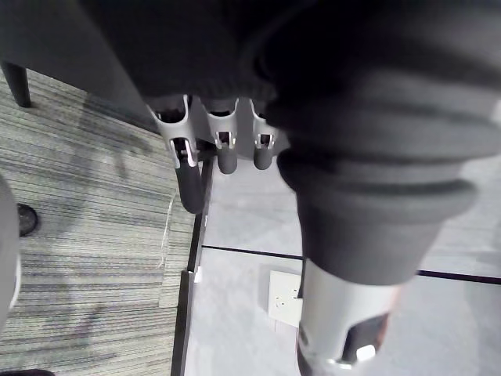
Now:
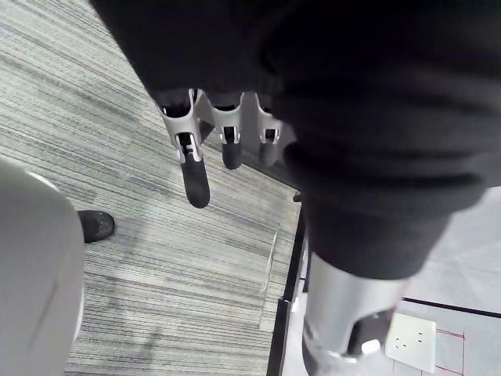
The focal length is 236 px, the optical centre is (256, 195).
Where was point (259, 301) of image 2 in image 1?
[157, 277]
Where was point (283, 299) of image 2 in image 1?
[187, 271]
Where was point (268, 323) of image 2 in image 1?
[170, 298]
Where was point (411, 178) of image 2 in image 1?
on the gripper
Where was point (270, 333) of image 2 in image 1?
[174, 308]
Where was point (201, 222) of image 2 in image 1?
[53, 198]
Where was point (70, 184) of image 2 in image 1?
out of view
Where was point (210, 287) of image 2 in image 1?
[81, 274]
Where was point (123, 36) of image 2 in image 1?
on the gripper
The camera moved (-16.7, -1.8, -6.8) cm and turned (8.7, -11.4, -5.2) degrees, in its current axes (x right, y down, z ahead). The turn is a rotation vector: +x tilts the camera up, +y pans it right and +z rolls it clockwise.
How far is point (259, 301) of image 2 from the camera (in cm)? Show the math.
In image 1: (157, 277)
Lens distortion: small
With the camera's turn undone = (157, 277) rotated by (-8.7, 11.4, 5.2) degrees = (196, 305)
Parallax in x = 196 - 259 = -63 px
Pixels from centre = 196 - 256 = -60 px
Depth = (focal length * move right - pixels from centre * move ahead) / parallax = (236 * (-16.7) - (-60) * (-6.8)) / (-63) = (-3941.2 - 408) / (-63) = -4349.2 / (-63) = 69.0 cm
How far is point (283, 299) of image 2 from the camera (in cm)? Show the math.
In image 1: (187, 271)
Lens distortion: small
With the camera's turn undone = (187, 271) rotated by (-8.7, 11.4, 5.2) degrees = (225, 304)
Parallax in x = 225 - 283 = -58 px
Pixels from centre = 225 - 256 = -31 px
Depth = (focal length * move right - pixels from centre * move ahead) / parallax = (236 * (-16.7) - (-31) * (-6.8)) / (-58) = (-3941.2 - 210.8) / (-58) = -4152 / (-58) = 71.6 cm
